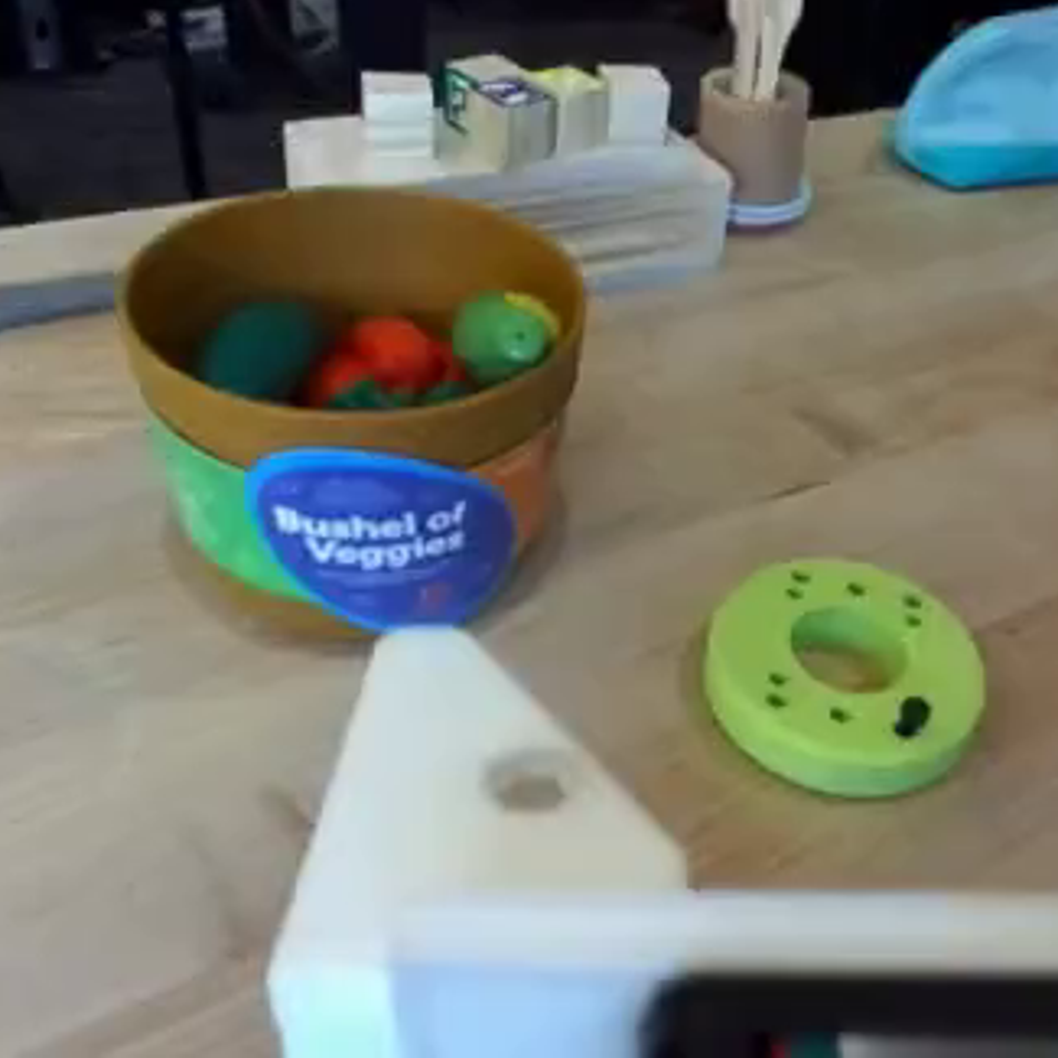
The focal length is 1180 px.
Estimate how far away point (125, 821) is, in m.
0.316
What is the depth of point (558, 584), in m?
0.410
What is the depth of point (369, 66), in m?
1.513
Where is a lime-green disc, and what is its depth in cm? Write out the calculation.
Location: (864, 734)
Edges: (704, 678), (981, 678)
Span in the image = 981 - 704 = 277 px
True span ≈ 8.7 cm
Depth = focal length * true span / span in the image = 1180 * 8.7 / 277 = 37.1 cm
